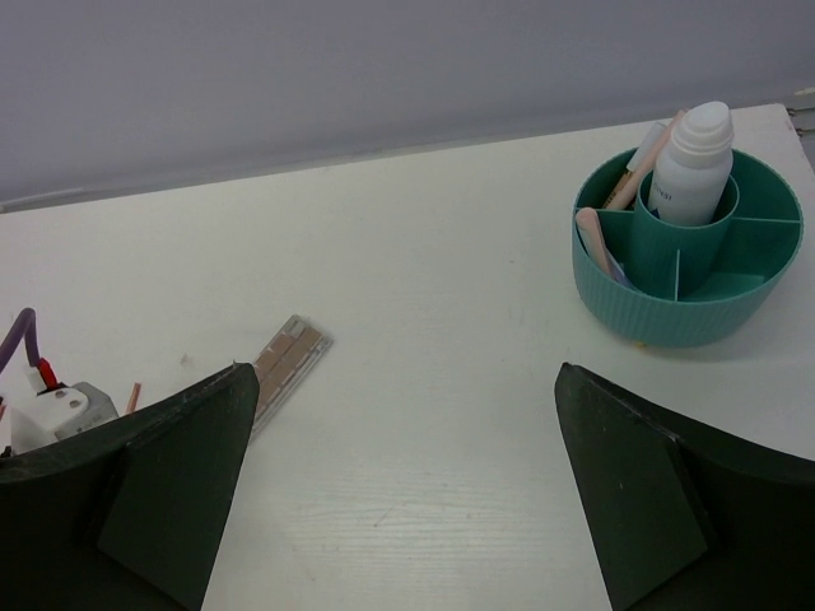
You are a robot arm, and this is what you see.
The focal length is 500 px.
<question>What does the white bottle at <694, 162> measure across?
Options: 1.1 inches | 1.6 inches</question>
<answer>1.6 inches</answer>
<question>How much length does the white bottle at <694, 162> have?
Options: 3.1 inches | 6.1 inches</question>
<answer>3.1 inches</answer>
<question>From the camera, how far is the white bottle at <694, 162>?
Options: 55.7 inches | 11.7 inches | 121.6 inches | 25.5 inches</question>
<answer>11.7 inches</answer>
